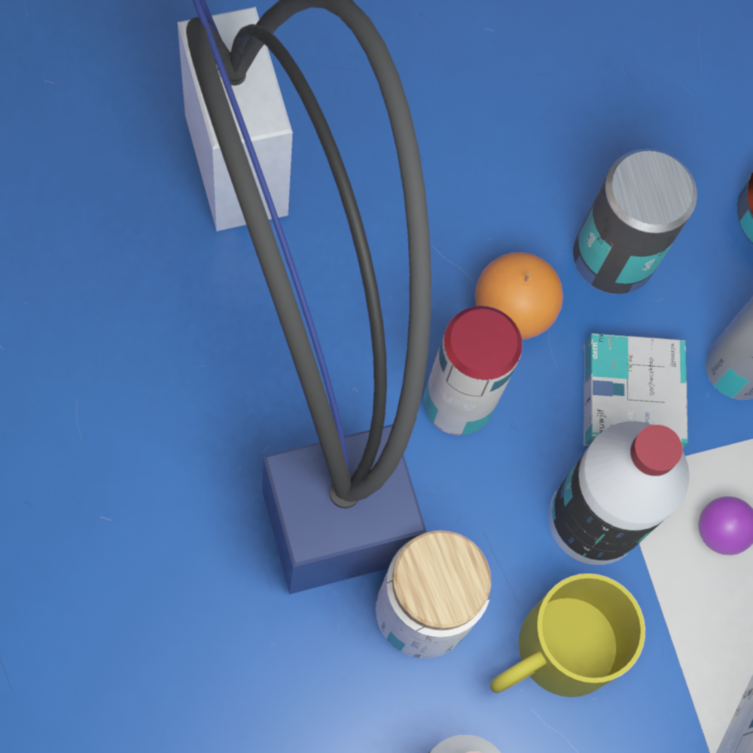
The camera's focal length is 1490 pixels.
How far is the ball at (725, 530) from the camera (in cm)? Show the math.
True size ~ 4.1 cm
Endpoints: (725, 496), (725, 554)
Size in the image = 554 - 496 = 58 px
Distance from the camera = focal length * true size / size in the image = 1490 * 4.1 / 58 = 105.3 cm
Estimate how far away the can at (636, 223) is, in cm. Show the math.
True size ~ 6.4 cm
Endpoints: (596, 197), (670, 245)
Size in the image = sqrt((670 - 596)**2 + (245 - 197)**2) = 88 px
Distance from the camera = focal length * true size / size in the image = 1490 * 6.4 / 88 = 108.4 cm
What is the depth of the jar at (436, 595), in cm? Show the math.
True size ~ 6.8 cm
Endpoints: (387, 571), (479, 617)
Size in the image = sqrt((479 - 387)**2 + (617 - 571)**2) = 103 px
Distance from the camera = focal length * true size / size in the image = 1490 * 6.8 / 103 = 98.4 cm
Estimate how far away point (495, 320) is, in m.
1.001
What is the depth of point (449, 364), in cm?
99.6
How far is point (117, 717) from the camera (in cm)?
102.6
